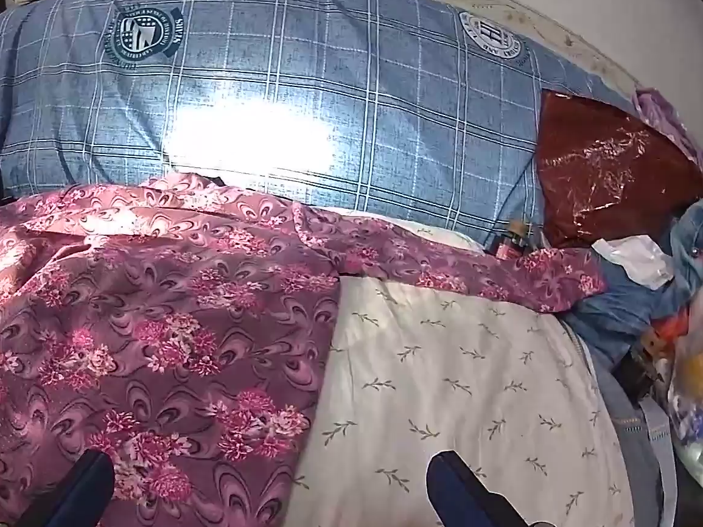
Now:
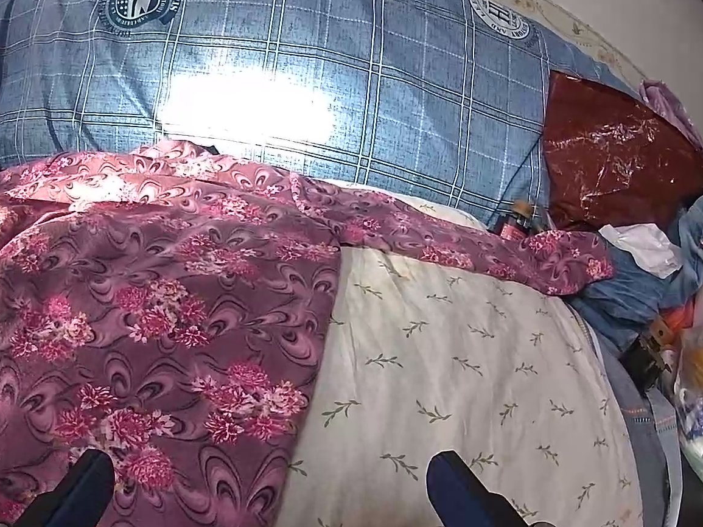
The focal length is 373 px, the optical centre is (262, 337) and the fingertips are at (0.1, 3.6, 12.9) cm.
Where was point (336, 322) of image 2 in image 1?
[335, 349]
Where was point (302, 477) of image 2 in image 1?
[304, 490]
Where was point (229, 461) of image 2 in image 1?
[239, 477]
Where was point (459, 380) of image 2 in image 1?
[449, 400]
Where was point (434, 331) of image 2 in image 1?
[427, 355]
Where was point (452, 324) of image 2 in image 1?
[444, 347]
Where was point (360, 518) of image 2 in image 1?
out of view
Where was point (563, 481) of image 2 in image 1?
[551, 491]
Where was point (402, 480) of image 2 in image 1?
[394, 492]
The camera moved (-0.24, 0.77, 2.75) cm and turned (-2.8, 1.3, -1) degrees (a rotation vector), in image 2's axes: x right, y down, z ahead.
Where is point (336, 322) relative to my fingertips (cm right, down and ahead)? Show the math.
Match in image 1: (335, 349)
Lens distortion: small
Without the rotation = (335, 349) rotated by (2.8, -1.3, 1) degrees = (326, 332)
Shift in x = 326 - 336 = -10 px
Pixels from centre = 326 - 262 = 64 px
Depth = (focal length * move right - pixels from centre * move ahead) / shift = (373 * (-0.24) - 64 * 2.75) / (-10) = (-89.52 - 176) / (-10) = -265.52 / (-10) = 26.6 cm
Right of the camera = (x - centre x) * depth / focal length = (336 - 262) * 26.6 / 373 = 5.3 cm
Down from the camera = (y - centre y) * depth / focal length = (322 - 337) * 26.6 / 373 = -1.1 cm
Offset = (right, down, depth) - fingertips = (5.3, -1.1, 26.6) - (0.1, 3.6, 12.9) = (5.2, -4.7, 13.7) cm
Between the fingers? no
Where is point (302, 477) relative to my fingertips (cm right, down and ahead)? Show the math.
Match in image 1: (304, 490)
Lens distortion: too large to triangulate
Depth by eye ≈ 19.5 cm
Right of the camera ≈ 2.2 cm
Down from the camera ≈ 7.7 cm
Offset = (right, down, depth) - fingertips = (2.2, 7.7, 19.5) - (0.1, 3.6, 12.9) = (2.1, 4.1, 6.6) cm
Between the fingers? no
